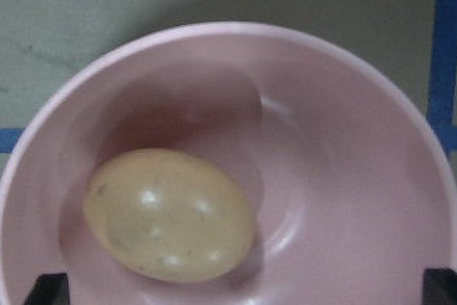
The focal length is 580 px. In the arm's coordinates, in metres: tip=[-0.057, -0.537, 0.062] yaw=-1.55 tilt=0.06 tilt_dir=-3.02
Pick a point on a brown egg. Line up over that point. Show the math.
Brown egg: at (172, 218)
Where the gripper would land: (233, 239)
Gap right in the image: about -0.020 m
Gap up in the image: about 0.007 m
Image right, in the arm's axes = (cos(yaw), sin(yaw)) = (cos(-1.55), sin(-1.55)) = (0.021, -1.000)
Image up, in the arm's axes = (-sin(yaw), cos(yaw)) = (1.000, 0.021)
Move = gap right * image right + gap up * image up = -0.020 * (0.021, -1.000) + 0.007 * (1.000, 0.021) = (0.007, 0.020) m
Goal = tip + move = (-0.057, -0.537) + (0.007, 0.020) = (-0.050, -0.517) m
Distance to move = sqrt(0.007^2 + 0.020^2) = 0.021 m
Lined up already (within 0.02 m)? 0.021 >= 0.02, so no
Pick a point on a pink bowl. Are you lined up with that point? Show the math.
Pink bowl: at (338, 162)
Where the gripper would land: (233, 239)
Gap right in the image: about 0.037 m
Gap up in the image: about 0.020 m
Image right, in the arm's axes = (cos(yaw), sin(yaw)) = (cos(-1.55), sin(-1.55)) = (0.021, -1.000)
Image up, in the arm's axes = (-sin(yaw), cos(yaw)) = (1.000, 0.021)
Move = gap right * image right + gap up * image up = 0.037 * (0.021, -1.000) + 0.020 * (1.000, 0.021) = (0.021, -0.037) m
Goal = tip + move = (-0.057, -0.537) + (0.021, -0.037) = (-0.036, -0.574) m
Distance to move = sqrt(0.021^2 + (-0.037)^2) = 0.043 m
Lined up (within 0.02 m)? 0.043 >= 0.02, so no
